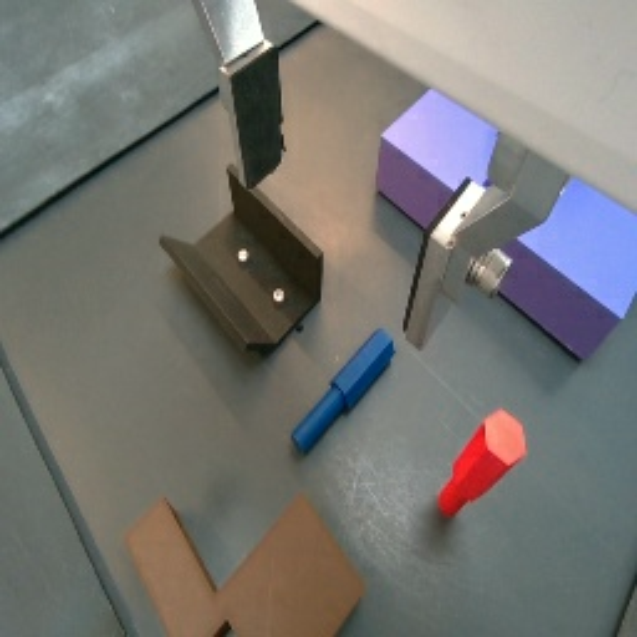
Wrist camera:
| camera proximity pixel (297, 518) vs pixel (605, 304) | pixel (297, 518) |
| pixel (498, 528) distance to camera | 27.4 cm |
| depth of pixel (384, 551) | 26.9 cm |
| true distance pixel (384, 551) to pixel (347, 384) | 9.2 cm |
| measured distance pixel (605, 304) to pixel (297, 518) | 25.7 cm |
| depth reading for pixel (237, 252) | 37.5 cm |
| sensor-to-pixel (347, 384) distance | 30.0 cm |
